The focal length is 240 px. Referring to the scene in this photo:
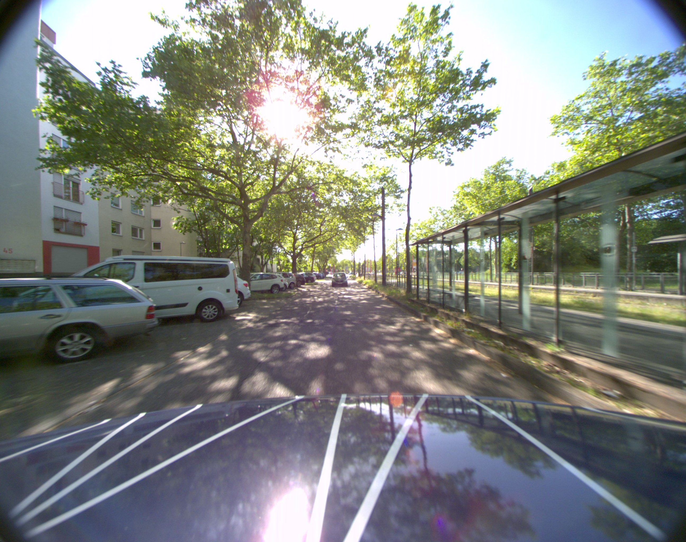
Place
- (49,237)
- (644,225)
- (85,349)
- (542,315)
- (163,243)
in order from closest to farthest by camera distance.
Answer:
(85,349) → (542,315) → (49,237) → (163,243) → (644,225)

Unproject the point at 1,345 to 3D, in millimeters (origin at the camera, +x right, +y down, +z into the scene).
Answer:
(-5246, 1102, 3692)

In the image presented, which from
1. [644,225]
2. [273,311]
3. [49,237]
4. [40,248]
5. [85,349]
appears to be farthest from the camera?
[644,225]

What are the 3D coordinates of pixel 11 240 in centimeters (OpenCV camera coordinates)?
(-1716, -172, 1243)

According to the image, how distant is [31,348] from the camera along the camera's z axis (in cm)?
386

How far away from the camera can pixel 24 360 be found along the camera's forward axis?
3.84 m

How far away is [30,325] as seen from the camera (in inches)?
153

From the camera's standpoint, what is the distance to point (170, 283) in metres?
6.89

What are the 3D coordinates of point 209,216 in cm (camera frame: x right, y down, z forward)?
(-1192, -506, 2130)

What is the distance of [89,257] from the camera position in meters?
21.2

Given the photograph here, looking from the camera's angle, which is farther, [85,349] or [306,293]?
[306,293]

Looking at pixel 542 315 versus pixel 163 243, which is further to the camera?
pixel 163 243

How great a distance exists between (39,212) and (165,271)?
14.4 metres

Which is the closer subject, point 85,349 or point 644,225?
point 85,349

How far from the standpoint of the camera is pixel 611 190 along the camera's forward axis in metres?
3.89

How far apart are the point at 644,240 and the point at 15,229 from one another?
65194 mm

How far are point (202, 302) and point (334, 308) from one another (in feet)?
17.5

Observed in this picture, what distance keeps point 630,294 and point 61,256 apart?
121ft

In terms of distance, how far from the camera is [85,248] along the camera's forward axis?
2085cm

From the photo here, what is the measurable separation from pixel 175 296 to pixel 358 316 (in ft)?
19.4

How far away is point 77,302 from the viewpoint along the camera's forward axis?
427cm

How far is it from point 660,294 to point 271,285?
2070 centimetres

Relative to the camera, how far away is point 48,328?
12.9 ft
